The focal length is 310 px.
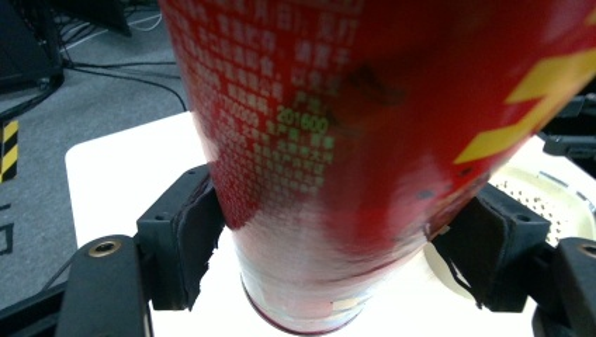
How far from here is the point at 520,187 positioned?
427mm

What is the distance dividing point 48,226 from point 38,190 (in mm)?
179

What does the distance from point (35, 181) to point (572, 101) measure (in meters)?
1.543

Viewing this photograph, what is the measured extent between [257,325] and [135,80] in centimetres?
154.1

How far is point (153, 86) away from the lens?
1.530 meters

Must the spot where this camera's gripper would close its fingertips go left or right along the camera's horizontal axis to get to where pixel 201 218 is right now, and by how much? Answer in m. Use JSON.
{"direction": "left", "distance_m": 0.035}

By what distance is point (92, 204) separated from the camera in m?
0.451

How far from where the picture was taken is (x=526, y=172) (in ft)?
1.388

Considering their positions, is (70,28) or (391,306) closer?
(391,306)

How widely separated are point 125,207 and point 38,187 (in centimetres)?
99.2

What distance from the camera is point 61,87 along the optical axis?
1.476m

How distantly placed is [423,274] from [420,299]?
0.114ft

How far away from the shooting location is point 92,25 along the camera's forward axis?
1.807 metres

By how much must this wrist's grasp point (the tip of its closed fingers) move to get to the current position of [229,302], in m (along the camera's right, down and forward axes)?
(-0.099, 0.167, 0.282)

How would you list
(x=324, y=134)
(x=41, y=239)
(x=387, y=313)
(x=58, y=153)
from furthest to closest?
(x=58, y=153)
(x=41, y=239)
(x=387, y=313)
(x=324, y=134)

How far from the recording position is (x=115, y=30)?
5.280 feet

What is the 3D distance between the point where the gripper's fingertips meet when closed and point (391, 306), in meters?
0.356

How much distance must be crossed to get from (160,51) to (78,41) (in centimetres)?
47.1

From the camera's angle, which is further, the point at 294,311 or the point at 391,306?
the point at 391,306

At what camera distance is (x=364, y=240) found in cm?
6.3

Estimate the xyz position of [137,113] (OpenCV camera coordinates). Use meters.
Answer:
(-0.746, -0.258, 1.405)

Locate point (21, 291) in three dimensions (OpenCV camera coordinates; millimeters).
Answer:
(-839, 372, 921)

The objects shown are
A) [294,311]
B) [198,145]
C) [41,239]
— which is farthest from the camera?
[41,239]

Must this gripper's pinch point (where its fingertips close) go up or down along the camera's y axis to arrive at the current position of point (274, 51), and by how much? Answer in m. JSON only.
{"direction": "up", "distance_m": 0.021}

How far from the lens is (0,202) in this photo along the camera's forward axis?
1.088 m

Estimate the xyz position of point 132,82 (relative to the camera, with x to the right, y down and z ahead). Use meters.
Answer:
(-0.840, -0.441, 1.540)

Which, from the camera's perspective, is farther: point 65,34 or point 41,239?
point 65,34
